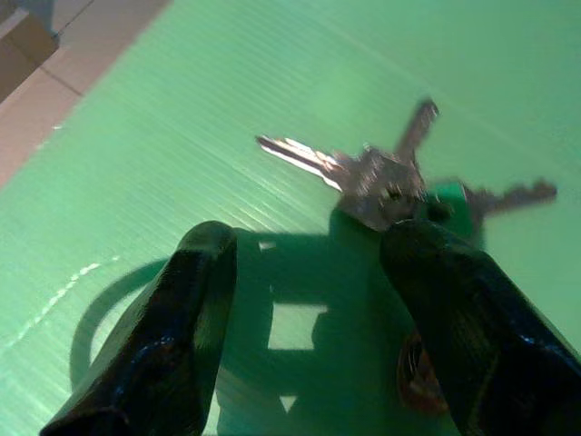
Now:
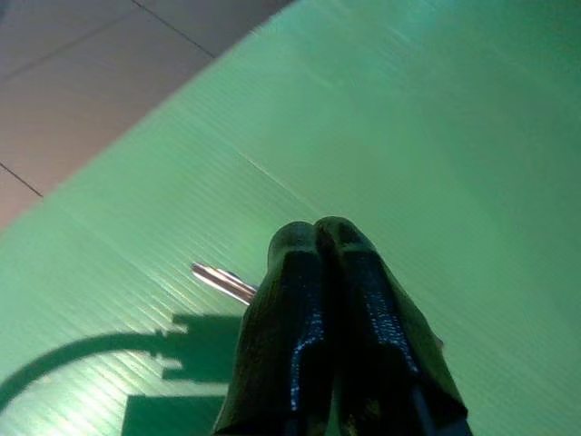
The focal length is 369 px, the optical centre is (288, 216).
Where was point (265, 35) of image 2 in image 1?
out of view
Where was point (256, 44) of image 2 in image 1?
out of view
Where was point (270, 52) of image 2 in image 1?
out of view
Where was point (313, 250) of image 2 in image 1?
on the gripper
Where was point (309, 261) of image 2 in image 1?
on the gripper
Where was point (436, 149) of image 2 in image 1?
out of view
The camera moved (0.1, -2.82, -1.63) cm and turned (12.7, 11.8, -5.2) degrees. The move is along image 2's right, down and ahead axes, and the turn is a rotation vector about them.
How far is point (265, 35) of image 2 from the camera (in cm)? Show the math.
Match in image 1: out of view, so can't triangulate
Depth by eye ≈ 17.4 cm
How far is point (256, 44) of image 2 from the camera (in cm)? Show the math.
Match in image 1: out of view, so can't triangulate
Depth by eye ≈ 17.0 cm
